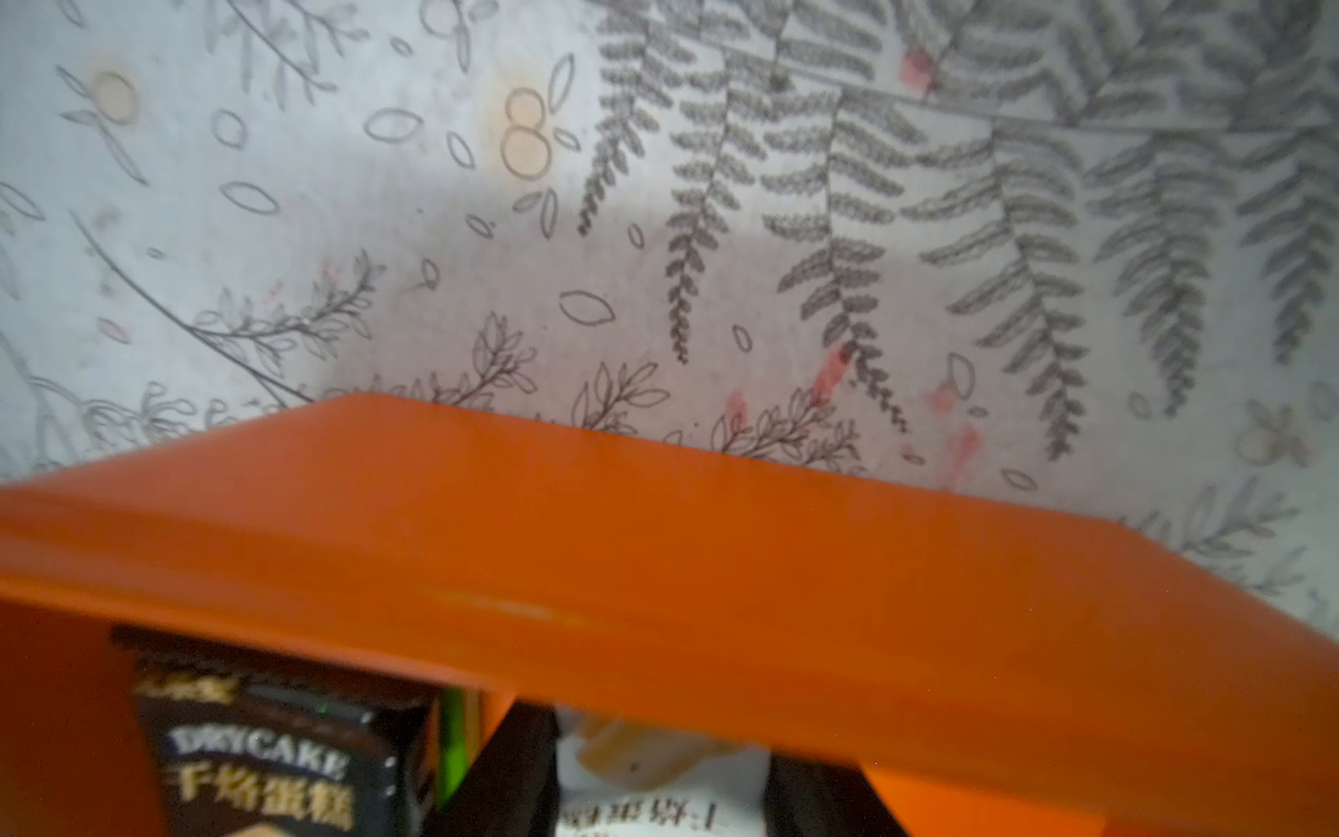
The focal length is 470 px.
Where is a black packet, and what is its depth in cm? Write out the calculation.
Location: (290, 745)
Edges: (144, 731), (425, 741)
Size in the image = √((425 - 144)² + (741 - 731)²) = 281 px
True size ≈ 4.4 cm
Depth = focal length × true size / size in the image = 470 × 4.4 / 281 = 7.4 cm
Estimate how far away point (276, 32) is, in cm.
8.1
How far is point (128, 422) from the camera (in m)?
0.10
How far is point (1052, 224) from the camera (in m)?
0.08
